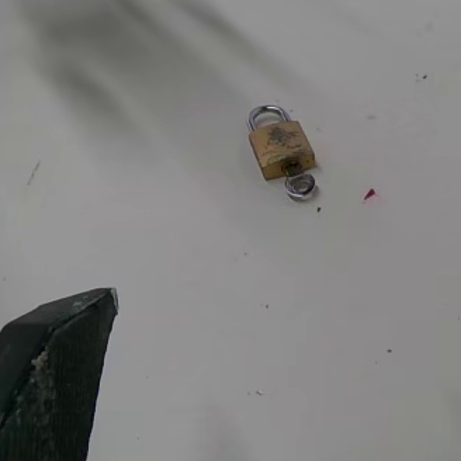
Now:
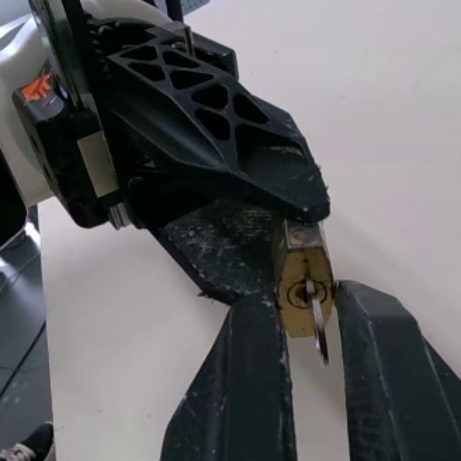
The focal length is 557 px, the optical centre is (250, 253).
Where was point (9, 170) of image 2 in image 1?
out of view
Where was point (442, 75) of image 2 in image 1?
out of view
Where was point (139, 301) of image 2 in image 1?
[14, 59]
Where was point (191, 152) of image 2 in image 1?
out of view
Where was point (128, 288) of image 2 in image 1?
[1, 49]
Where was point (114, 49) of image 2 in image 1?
out of view
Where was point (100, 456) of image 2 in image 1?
out of view
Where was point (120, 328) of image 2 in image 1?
out of view
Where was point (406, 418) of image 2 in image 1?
on the gripper
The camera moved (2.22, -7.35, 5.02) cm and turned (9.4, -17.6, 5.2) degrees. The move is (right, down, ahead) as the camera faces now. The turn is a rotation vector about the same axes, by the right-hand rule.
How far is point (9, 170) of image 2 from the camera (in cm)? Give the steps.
Match in image 1: out of view, so can't triangulate
Depth ≈ 15.7 cm
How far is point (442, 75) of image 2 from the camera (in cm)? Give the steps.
Match in image 1: out of view, so can't triangulate
Depth ≈ 35.2 cm
